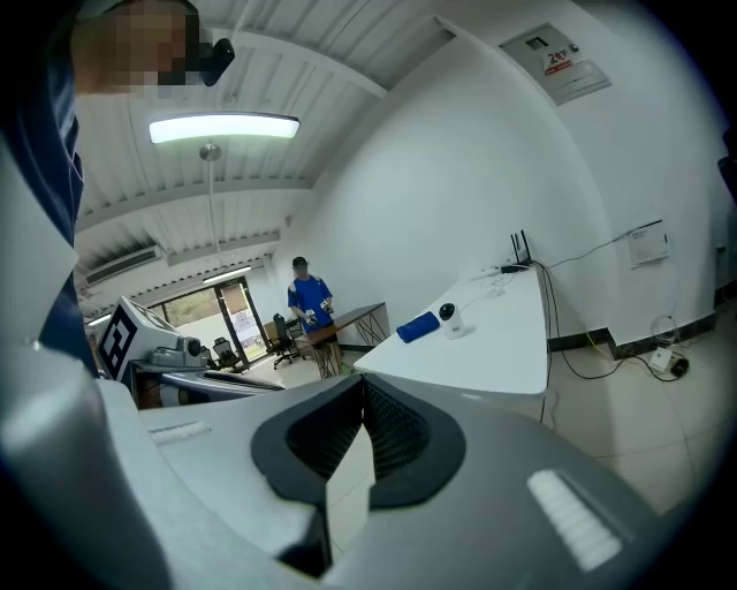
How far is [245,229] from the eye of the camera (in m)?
2.931

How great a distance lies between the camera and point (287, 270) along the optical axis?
3.890 meters

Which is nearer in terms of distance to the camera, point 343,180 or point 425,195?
point 425,195

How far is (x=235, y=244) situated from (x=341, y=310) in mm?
2663

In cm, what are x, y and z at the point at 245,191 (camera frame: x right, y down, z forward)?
(-153.3, -126.1, 178.2)

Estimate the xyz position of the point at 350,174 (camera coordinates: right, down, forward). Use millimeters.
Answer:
(-184, -1344, 1793)

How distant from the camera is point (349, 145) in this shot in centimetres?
165.2

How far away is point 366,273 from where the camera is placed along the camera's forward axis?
6.941ft

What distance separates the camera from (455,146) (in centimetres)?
101.5

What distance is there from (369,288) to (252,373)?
11.480ft

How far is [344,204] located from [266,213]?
68.90 inches

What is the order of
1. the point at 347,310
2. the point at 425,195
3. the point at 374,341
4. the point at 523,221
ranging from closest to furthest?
the point at 523,221 → the point at 425,195 → the point at 374,341 → the point at 347,310

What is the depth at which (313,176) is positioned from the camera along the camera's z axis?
224.7cm

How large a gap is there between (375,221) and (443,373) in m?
1.689

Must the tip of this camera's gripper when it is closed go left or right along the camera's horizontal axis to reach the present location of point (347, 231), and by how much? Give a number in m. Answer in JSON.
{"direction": "left", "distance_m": 0.238}

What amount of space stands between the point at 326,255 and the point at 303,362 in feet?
6.884

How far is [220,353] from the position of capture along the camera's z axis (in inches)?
142.14

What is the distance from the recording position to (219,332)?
375.1 centimetres

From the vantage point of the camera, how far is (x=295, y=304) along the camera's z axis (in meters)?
1.882

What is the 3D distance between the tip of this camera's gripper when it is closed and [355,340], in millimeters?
2693

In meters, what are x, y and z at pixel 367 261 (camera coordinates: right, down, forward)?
(0.015, -0.356, 2.044)

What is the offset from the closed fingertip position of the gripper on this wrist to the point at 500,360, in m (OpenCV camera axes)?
(0.303, 0.100, 0.210)

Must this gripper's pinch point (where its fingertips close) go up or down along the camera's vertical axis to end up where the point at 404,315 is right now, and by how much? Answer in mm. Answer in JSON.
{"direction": "down", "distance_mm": 216}

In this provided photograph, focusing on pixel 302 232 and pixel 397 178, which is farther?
pixel 302 232

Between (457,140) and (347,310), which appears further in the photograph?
(347,310)

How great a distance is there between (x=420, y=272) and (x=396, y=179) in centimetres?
91.1

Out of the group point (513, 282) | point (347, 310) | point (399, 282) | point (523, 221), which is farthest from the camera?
point (347, 310)
